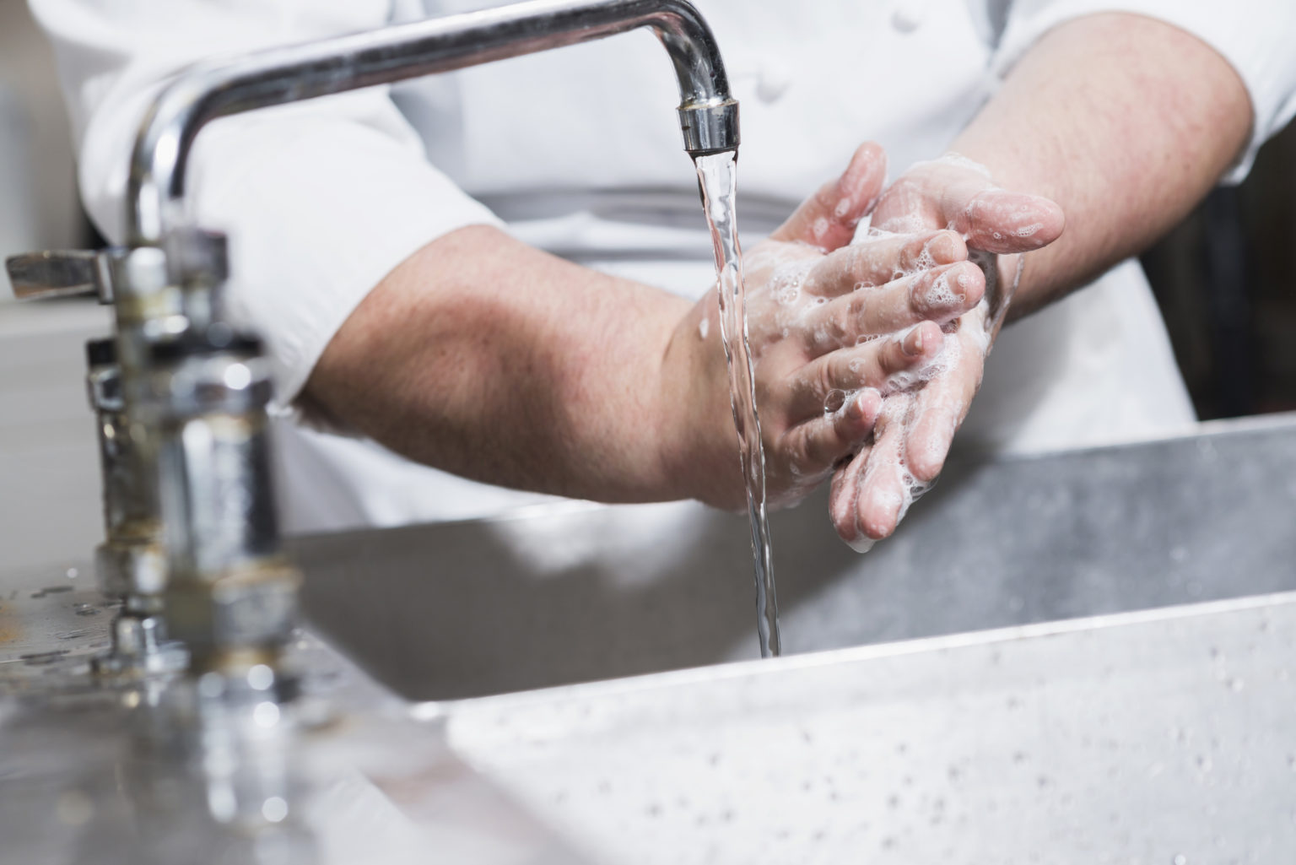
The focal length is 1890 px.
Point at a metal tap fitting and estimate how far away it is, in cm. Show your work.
Position in the image: (218, 500)
Opposite edges: (200, 330), (239, 672)
Size in the image = √((239 − 200)² + (672 − 330)²) = 344 px
Real size ≈ 9.5 cm
Depth = focal length × real size ÷ size in the image = 1890 × 9.5 ÷ 344 = 52.2 cm
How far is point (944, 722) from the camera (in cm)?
74.3
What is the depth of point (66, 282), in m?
0.548
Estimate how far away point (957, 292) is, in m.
0.662
